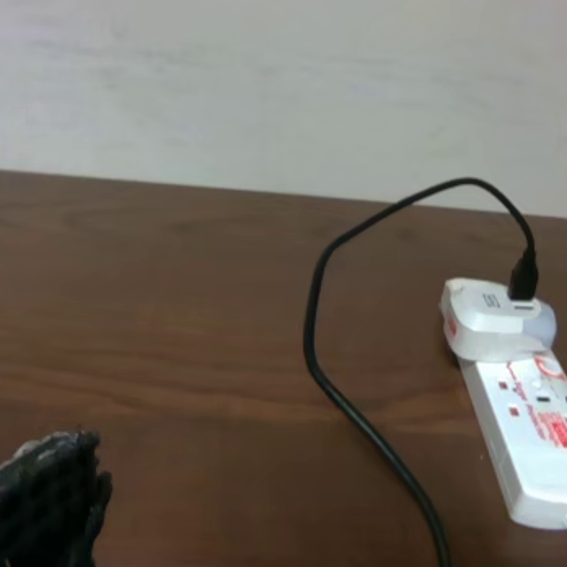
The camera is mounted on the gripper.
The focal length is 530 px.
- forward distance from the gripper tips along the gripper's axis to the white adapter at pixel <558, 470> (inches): 5.4
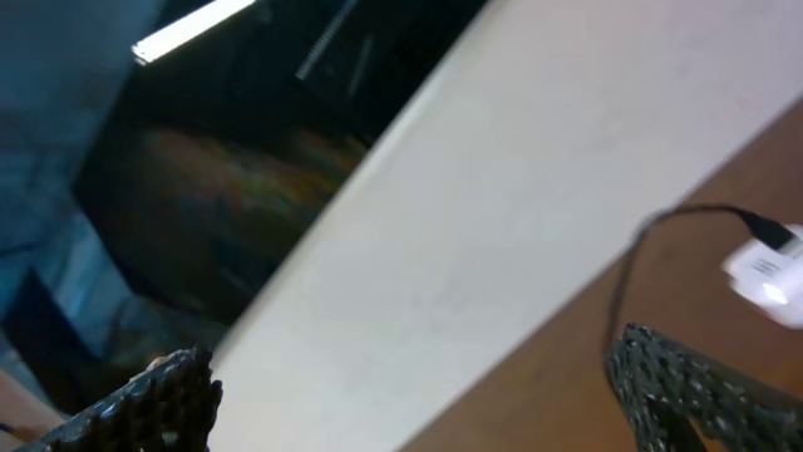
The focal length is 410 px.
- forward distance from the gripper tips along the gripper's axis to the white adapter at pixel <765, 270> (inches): 7.1
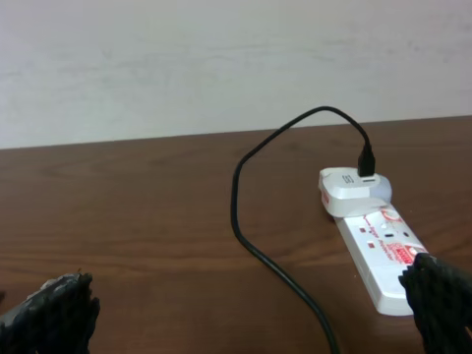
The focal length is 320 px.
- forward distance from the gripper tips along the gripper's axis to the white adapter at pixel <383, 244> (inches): 6.9
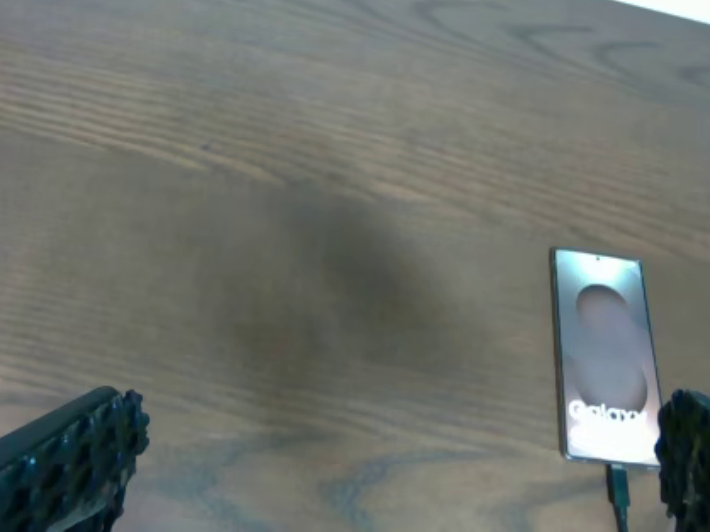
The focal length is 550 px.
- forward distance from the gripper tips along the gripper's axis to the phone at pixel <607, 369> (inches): 9.7
